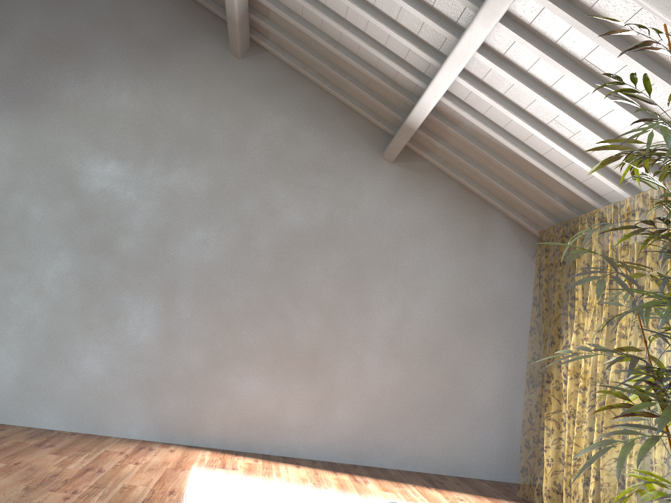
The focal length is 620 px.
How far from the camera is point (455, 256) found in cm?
672

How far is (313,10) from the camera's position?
5.28 m

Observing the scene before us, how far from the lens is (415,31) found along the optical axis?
188 inches

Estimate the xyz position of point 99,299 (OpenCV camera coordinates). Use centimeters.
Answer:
(-237, 48, 622)

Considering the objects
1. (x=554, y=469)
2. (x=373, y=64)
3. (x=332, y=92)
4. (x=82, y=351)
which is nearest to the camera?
(x=373, y=64)

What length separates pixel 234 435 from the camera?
6.19 metres

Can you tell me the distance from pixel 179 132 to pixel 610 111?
13.9 feet

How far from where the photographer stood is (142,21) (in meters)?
6.66

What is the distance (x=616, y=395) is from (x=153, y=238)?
519 centimetres

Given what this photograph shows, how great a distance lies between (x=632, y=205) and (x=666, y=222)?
1229 cm

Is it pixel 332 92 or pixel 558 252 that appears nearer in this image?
pixel 332 92

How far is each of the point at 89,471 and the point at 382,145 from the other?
14.0 ft

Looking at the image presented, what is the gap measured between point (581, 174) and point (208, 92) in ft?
12.7

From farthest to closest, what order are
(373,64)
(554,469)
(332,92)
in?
(554,469) → (332,92) → (373,64)

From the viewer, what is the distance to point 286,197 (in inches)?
259

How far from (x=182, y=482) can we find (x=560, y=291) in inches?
854

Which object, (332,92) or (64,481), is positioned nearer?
(64,481)

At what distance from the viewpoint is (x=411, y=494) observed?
529 cm

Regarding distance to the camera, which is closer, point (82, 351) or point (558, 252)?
point (82, 351)

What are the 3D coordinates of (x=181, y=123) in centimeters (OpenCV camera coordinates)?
(-164, -137, 656)

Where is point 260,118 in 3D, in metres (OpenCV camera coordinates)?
(-0.81, -1.43, 6.67)

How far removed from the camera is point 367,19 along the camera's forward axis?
4.91 m

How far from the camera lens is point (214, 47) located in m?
6.72
